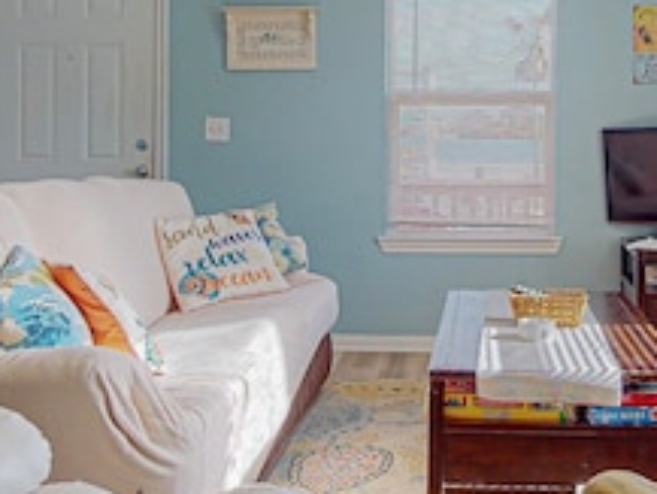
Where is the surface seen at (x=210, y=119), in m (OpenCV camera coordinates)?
(-0.63, -0.70, 4.81)

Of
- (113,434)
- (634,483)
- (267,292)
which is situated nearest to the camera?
(634,483)

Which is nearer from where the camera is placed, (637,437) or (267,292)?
(637,437)

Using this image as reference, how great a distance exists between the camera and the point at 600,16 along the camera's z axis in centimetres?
447

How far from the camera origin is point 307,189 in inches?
189

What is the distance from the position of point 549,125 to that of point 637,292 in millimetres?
1017

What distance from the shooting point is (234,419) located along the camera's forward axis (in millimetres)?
2481

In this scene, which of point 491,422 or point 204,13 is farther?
point 204,13

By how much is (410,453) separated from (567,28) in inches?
96.0

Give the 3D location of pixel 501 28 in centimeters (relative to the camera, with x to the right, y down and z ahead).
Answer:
(92, -116, 458)

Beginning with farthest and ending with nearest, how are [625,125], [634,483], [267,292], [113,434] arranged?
[625,125], [267,292], [113,434], [634,483]

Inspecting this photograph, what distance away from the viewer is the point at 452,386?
2.37 meters

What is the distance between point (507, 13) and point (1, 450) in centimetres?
365

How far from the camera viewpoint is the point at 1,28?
4902 millimetres

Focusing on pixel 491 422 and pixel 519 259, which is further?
pixel 519 259

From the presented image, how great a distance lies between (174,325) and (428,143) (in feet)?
6.55

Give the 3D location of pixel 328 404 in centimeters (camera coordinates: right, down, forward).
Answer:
(1, 64, 382)

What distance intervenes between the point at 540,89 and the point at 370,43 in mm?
931

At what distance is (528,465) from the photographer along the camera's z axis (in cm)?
236

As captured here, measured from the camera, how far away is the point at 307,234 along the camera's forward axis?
4.81 m

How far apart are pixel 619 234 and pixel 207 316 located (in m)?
2.32

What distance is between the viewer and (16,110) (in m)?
4.95

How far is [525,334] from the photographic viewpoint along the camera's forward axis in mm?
2637
